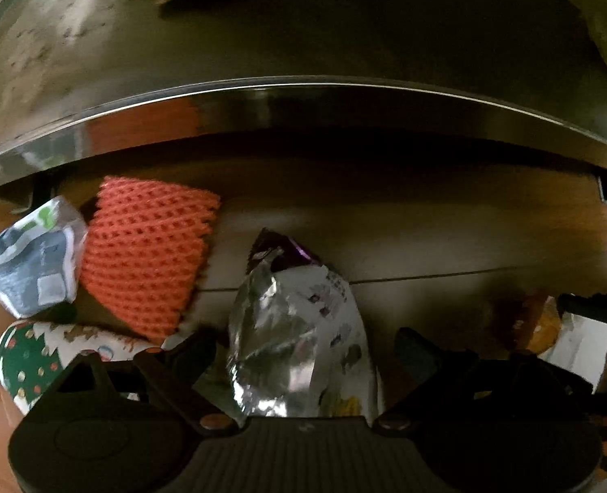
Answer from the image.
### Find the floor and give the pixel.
(431,241)

